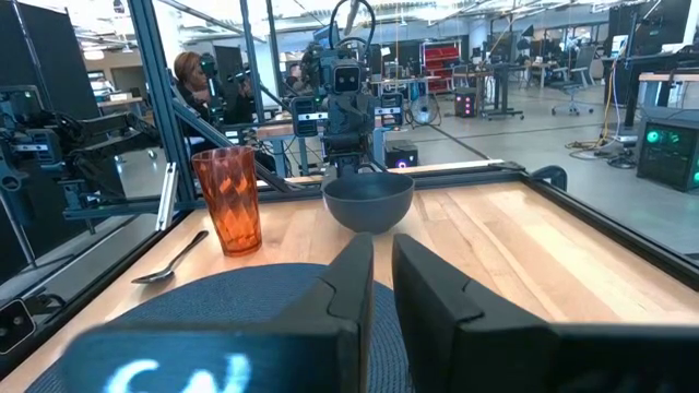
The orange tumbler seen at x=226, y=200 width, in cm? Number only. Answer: 7.4
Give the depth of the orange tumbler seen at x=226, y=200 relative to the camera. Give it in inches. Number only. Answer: 20.8
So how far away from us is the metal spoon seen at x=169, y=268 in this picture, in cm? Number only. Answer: 51.8
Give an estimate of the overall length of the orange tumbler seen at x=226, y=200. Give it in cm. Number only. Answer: 16.9
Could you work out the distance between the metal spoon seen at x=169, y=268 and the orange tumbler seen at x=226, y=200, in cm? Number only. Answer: 12.8
